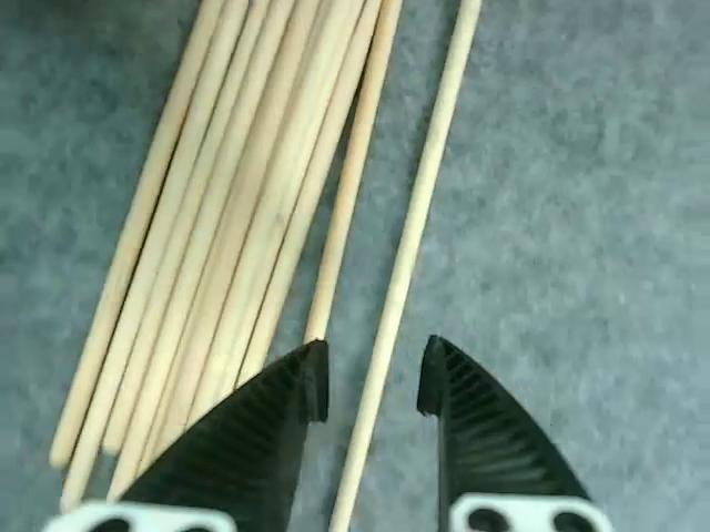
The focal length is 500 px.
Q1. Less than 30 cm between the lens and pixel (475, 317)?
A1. yes

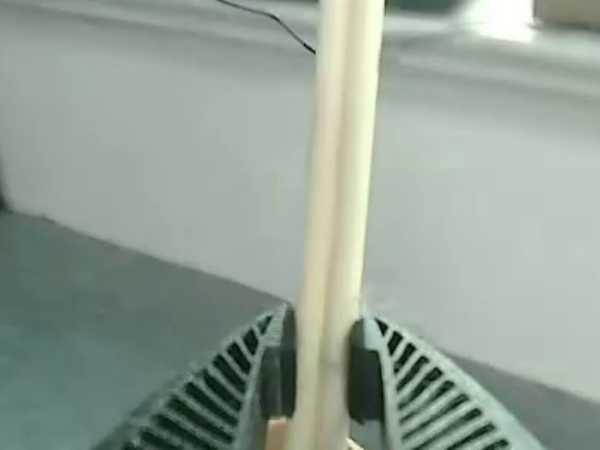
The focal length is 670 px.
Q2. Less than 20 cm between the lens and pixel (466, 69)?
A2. no

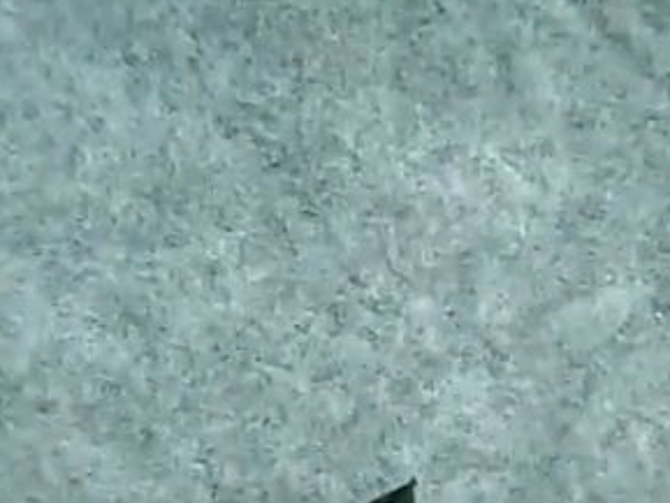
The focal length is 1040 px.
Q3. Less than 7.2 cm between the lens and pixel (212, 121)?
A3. no

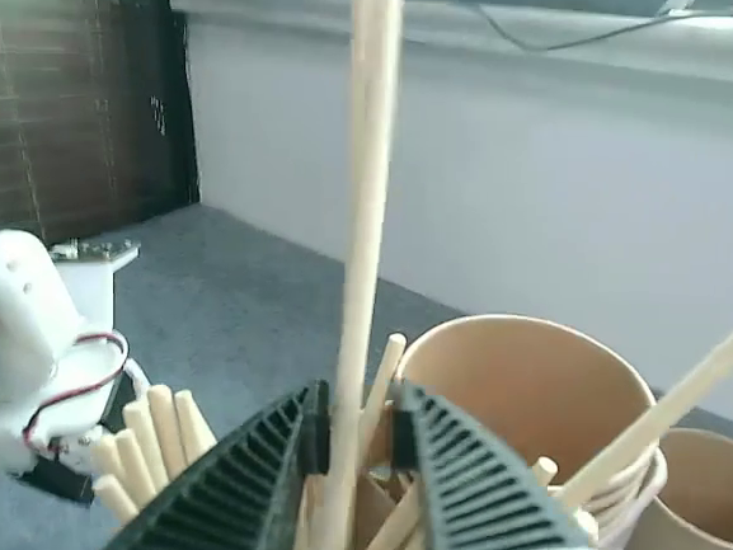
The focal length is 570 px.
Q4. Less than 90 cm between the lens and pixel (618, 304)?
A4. yes

